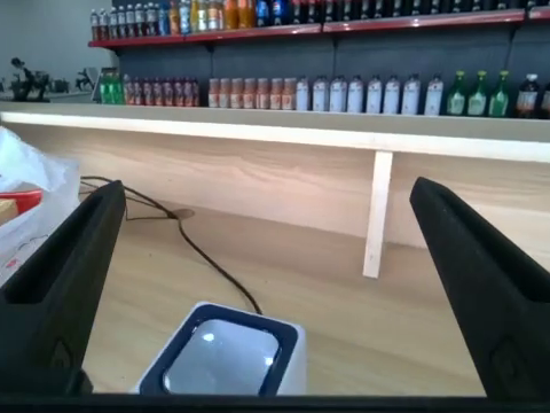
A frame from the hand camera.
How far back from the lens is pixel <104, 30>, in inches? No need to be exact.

74 in

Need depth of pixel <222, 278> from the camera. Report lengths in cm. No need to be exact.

40 cm

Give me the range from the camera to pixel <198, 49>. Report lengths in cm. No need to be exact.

202 cm

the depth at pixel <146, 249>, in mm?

457 mm

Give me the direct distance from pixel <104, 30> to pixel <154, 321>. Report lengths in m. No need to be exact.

2.01 m

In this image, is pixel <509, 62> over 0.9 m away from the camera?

yes

